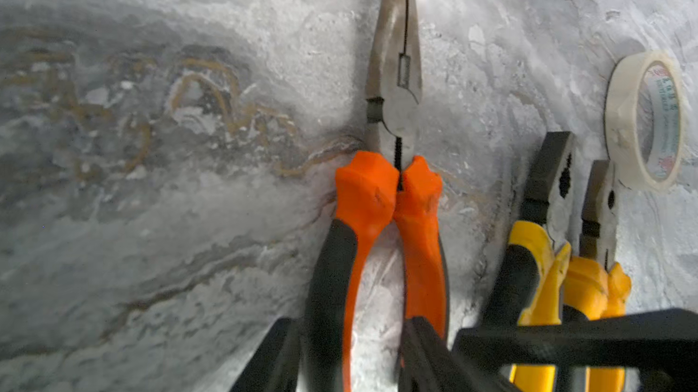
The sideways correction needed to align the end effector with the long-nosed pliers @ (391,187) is 0.5 inches to the right.
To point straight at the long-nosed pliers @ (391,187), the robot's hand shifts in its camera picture up.
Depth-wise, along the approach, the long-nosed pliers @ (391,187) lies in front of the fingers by 1.0 inches.
